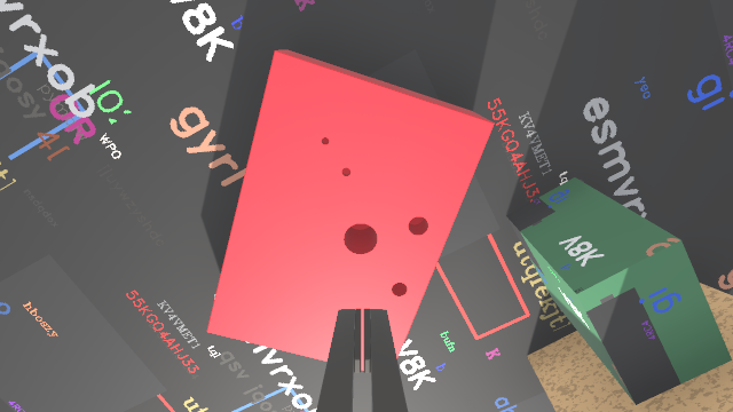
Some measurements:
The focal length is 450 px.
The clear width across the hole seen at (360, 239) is 0.8 in.
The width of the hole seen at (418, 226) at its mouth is 0.4 in.
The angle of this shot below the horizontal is 71 deg.
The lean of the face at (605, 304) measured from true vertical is 90 deg.
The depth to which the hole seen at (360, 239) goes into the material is 1.5 in.
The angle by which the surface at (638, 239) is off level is 90 deg.
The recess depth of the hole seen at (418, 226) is 0.6 in.
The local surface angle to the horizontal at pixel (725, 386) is 71 deg.
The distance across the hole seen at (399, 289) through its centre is 0.4 in.
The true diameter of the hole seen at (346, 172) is 0.2 in.
